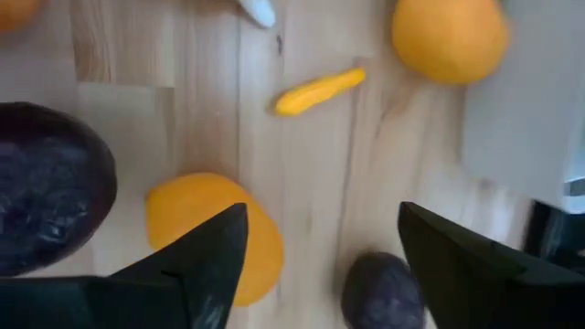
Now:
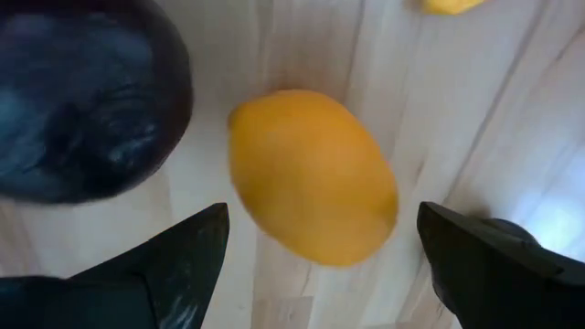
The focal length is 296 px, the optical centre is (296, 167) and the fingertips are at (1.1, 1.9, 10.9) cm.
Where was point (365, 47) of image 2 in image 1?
[245, 141]
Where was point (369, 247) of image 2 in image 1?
[267, 283]
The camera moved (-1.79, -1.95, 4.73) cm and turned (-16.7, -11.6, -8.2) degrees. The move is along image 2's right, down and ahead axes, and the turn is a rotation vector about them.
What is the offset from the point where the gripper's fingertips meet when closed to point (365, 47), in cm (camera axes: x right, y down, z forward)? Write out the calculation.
Match in image 1: (245, 141)
Lens distortion: small
Without the rotation = (245, 141) rotated by (16.7, 11.6, 8.2) degrees = (315, 47)
Disparity in x = 315 − 365 = -50 px
Pixels from centre = 315 − 296 = 19 px
Depth = (focal length × move right − pixels from centre × move ahead) / disparity = (296 × (-1.79) − 19 × 4.73) / (-50) = (-529.84 − 89.87) / (-50) = -619.71 / (-50) = 12.4 cm
Right of the camera = (x − centre x) × depth / focal length = (365 − 296) × 12.4 / 296 = 2.9 cm
Down from the camera = (y − centre y) × depth / focal length = (47 − 167) × 12.4 / 296 = -5.0 cm
Offset = (right, down, depth) − fingertips = (2.9, -5.0, 12.4) − (1.1, 1.9, 10.9) = (1.8, -6.9, 1.5) cm
Between the fingers? no
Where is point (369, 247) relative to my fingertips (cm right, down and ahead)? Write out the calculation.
Match in image 1: (267, 283)
Lens distortion: small
Without the rotation = (267, 283) rotated by (16.7, 11.6, 8.2) degrees = (318, 190)
Disparity in y = 190 − 247 = -57 px
Pixels from centre = 190 − 167 = 23 px
Depth = (focal length × move down − pixels from centre × move ahead) / disparity = (296 × (-1.95) − 23 × 4.73) / (-57) = (-577.2 − 108.79) / (-57) = -685.99 / (-57) = 12.0 cm
Right of the camera = (x − centre x) × depth / focal length = (369 − 296) × 12.0 / 296 = 3.0 cm
Down from the camera = (y − centre y) × depth / focal length = (247 − 167) × 12.0 / 296 = 3.2 cm
Offset = (right, down, depth) − fingertips = (3.0, 3.2, 12.0) − (1.1, 1.9, 10.9) = (1.9, 1.3, 1.1) cm
Between the fingers? maybe
